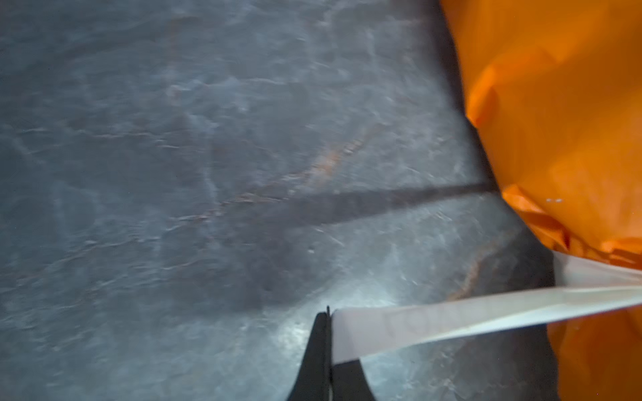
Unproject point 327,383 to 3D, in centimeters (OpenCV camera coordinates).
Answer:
(0.1, 4.8, 6.2)

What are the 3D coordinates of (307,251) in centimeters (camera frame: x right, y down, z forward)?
(-1.0, 2.9, 12.7)

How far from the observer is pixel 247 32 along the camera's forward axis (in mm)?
119

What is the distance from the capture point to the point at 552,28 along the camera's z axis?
0.311 ft

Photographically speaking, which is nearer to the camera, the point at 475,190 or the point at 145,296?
the point at 145,296

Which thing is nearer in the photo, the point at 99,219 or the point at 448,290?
the point at 99,219

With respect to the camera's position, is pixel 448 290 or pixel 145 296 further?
pixel 448 290

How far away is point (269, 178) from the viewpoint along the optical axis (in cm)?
12.3

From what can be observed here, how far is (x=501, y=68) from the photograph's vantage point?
11.1 centimetres

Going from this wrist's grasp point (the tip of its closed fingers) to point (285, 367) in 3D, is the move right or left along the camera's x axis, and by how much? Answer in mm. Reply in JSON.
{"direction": "left", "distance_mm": 22}

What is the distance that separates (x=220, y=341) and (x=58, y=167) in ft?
0.369

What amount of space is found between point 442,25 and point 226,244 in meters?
0.172

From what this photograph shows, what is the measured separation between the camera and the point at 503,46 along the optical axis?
0.350 feet

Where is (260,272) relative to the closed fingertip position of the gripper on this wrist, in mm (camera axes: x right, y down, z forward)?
(-34, -12, 29)

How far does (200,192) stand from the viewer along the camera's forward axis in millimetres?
118

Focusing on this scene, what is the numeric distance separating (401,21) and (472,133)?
76 millimetres

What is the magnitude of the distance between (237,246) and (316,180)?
2.15 inches

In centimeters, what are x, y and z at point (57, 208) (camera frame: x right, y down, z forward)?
(-12.9, 0.5, 10.8)

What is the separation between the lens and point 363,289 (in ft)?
0.434

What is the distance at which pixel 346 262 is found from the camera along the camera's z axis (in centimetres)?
13.0

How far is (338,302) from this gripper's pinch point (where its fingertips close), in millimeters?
38

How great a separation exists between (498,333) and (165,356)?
0.199 metres

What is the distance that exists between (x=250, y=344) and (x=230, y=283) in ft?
0.110

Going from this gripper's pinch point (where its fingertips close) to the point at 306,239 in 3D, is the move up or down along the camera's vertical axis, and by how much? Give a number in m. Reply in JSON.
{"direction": "up", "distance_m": 0.029}

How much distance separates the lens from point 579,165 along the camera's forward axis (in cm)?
9.5
